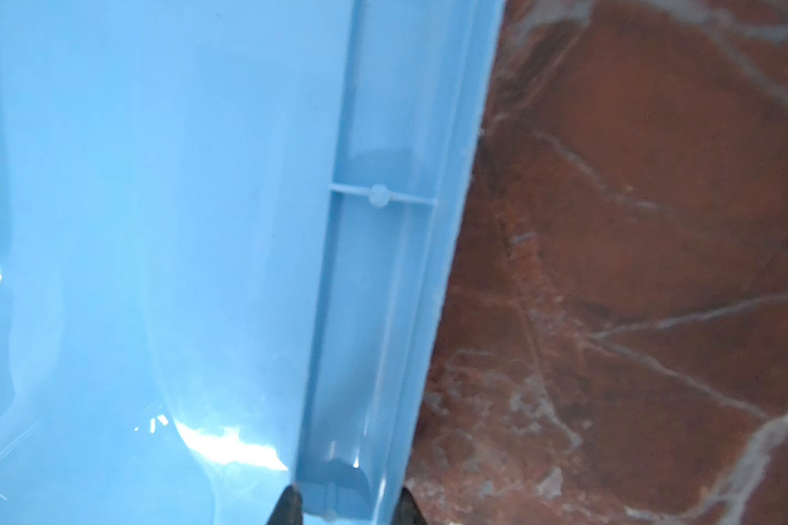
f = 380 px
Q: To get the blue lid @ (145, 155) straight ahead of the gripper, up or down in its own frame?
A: up
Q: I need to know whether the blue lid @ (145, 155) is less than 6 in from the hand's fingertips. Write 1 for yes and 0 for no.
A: 1
